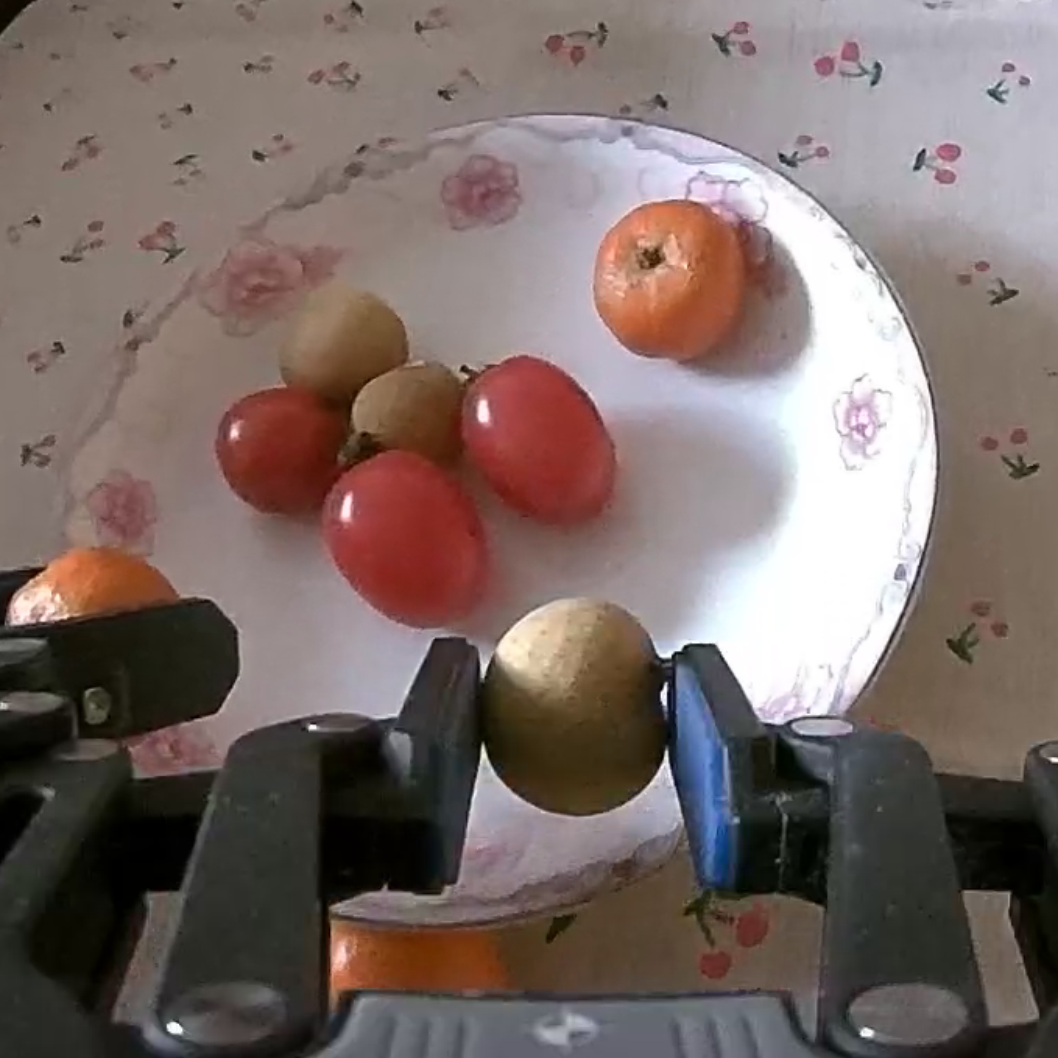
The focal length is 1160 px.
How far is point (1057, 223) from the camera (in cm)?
26.7
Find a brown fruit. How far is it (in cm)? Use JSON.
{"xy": [574, 706], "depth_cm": 13.2}
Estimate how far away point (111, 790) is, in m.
0.084
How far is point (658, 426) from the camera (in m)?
0.252
